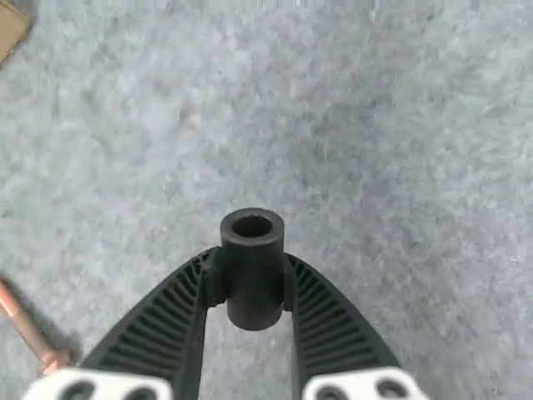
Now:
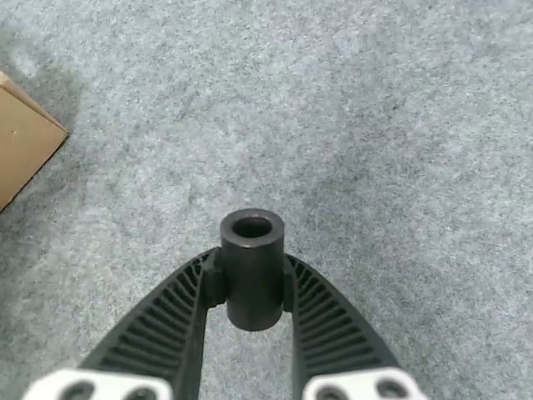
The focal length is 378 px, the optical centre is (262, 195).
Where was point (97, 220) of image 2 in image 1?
[74, 135]
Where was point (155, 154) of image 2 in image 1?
[139, 57]
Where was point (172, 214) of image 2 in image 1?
[163, 134]
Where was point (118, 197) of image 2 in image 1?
[98, 109]
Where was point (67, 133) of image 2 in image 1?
[29, 23]
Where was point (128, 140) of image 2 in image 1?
[105, 38]
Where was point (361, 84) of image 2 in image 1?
out of view
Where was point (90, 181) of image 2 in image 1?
[63, 88]
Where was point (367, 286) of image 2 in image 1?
[375, 225]
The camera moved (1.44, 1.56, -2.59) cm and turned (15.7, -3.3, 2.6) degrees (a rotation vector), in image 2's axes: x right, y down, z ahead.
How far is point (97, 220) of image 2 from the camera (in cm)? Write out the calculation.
In image 1: (74, 135)
Lens distortion: small
Without the rotation = (74, 135) rotated by (-15.7, 3.3, -2.6) degrees = (101, 247)
Disparity in y = 247 − 220 = 27 px
Pixels from centre = 247 − 195 = 52 px
Depth = (focal length × move down − pixels from centre × move ahead) / disparity = (378 × 1.56 − 52 × (-2.59)) / 27 = (589.68 − (-134.68)) / 27 = 724.36 / 27 = 26.8 cm
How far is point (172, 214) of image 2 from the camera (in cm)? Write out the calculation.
In image 1: (163, 134)
Lens distortion: small
Without the rotation = (163, 134) rotated by (-15.7, 3.3, -2.6) degrees = (186, 242)
Disparity in y = 242 − 214 = 28 px
Pixels from centre = 242 − 195 = 47 px
Depth = (focal length × move down − pixels from centre × move ahead) / disparity = (378 × 1.56 − 47 × (-2.59)) / 28 = (589.68 − (-121.73)) / 28 = 711.41 / 28 = 25.4 cm
